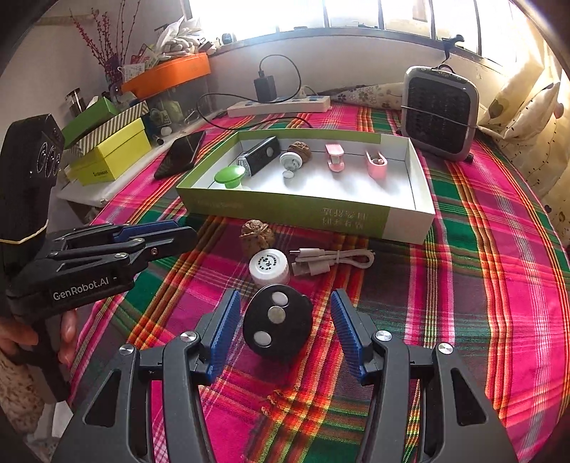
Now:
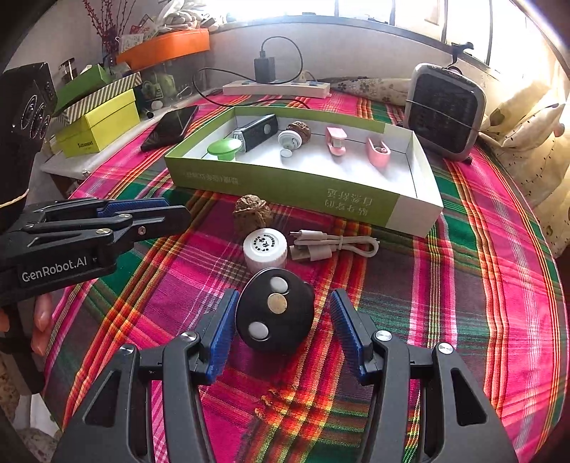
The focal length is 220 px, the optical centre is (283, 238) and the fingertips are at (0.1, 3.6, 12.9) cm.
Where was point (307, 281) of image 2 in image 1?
[306, 294]
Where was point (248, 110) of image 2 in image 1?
[251, 134]
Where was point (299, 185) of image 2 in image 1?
[298, 206]
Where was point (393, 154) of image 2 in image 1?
[391, 163]
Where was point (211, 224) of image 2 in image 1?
[222, 247]
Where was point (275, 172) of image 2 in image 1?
[275, 197]
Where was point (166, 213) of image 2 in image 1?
[175, 235]
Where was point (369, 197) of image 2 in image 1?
[362, 213]
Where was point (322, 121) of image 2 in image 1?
[321, 139]
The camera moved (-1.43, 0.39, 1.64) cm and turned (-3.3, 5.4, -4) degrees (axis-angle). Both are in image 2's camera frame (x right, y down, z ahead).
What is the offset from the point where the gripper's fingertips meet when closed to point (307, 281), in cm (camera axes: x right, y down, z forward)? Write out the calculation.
In image 1: (306, 294)
Lens distortion: small
Without the rotation = (306, 294) rotated by (3.3, -5.4, 4) degrees = (282, 281)
Parallax in x = 282 − 307 = -25 px
Pixels from centre = 282 − 283 = -1 px
Depth = (focal length × move right − pixels from centre × move ahead) / parallax = (220 × (-1.43) − (-1) × 1.64) / (-25) = (-314.6 − (-1.64)) / (-25) = -312.96 / (-25) = 12.5 cm
Right of the camera = (x − centre x) × depth / focal length = (307 − 283) × 12.5 / 220 = 1.4 cm
Down from the camera = (y − centre y) × depth / focal length = (281 − 238) × 12.5 / 220 = 2.4 cm
From the fingertips = (right, down, depth) − fingertips = (1.4, 2.4, 12.5) − (0.1, 3.6, 12.9) = (1.3, -1.2, -0.4) cm
Is that point where the fingertips would close? maybe
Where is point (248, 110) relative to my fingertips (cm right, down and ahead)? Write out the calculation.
In image 1: (251, 134)
Lens distortion: too large to triangulate
Estimated depth ≈ 25.9 cm
Right of the camera ≈ -4.7 cm
Down from the camera ≈ -17.5 cm
From the fingertips = (right, down, depth) − fingertips = (-4.7, -17.5, 25.9) − (0.1, 3.6, 12.9) = (-4.8, -21.1, 13.0) cm
Is that point where the fingertips would close? no
